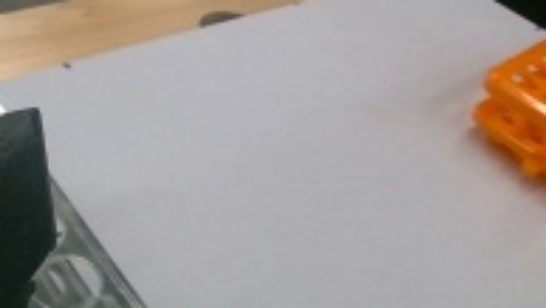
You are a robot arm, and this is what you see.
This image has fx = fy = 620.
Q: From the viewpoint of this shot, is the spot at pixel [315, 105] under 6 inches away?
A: no
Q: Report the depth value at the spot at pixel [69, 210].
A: 8.0 inches
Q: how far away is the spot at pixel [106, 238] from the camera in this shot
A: 11.3 inches
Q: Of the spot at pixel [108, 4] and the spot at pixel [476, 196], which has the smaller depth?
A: the spot at pixel [476, 196]
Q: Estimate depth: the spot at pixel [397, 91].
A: 16.8 inches
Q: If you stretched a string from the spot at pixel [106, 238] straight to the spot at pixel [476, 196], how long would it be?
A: 8.3 inches
